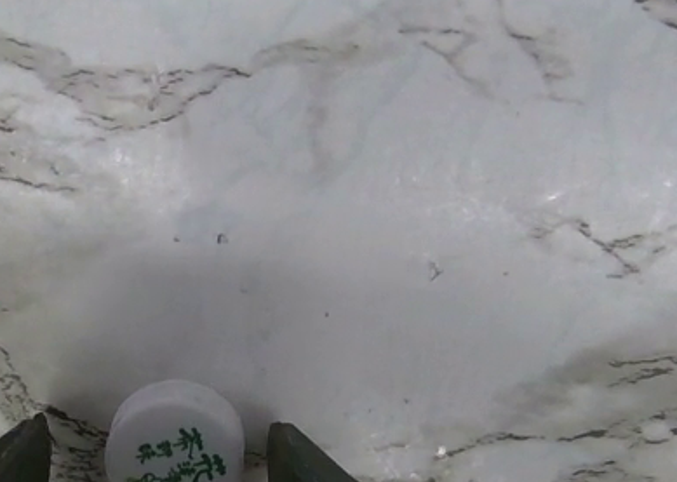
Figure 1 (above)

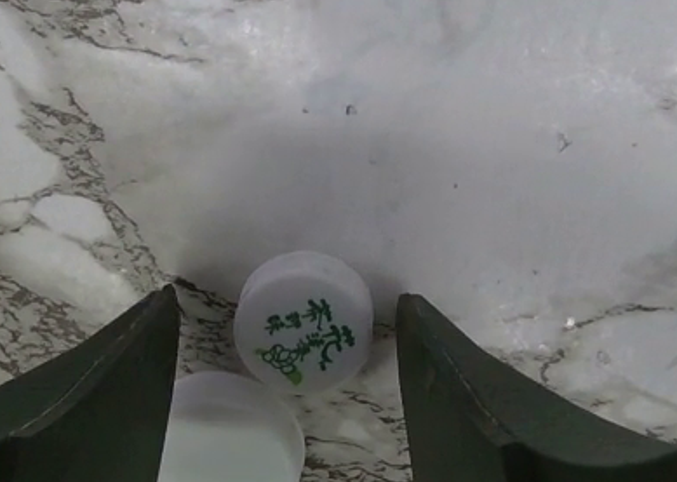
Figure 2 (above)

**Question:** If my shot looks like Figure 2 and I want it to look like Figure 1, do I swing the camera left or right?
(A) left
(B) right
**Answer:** B

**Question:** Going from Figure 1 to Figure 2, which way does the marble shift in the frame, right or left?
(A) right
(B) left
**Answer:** A

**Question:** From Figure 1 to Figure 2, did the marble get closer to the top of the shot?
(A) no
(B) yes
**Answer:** B

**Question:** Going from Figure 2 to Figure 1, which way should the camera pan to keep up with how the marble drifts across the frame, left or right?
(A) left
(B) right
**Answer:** A

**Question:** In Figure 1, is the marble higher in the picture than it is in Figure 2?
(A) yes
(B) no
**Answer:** B

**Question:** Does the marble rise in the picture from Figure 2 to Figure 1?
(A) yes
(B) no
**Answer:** B

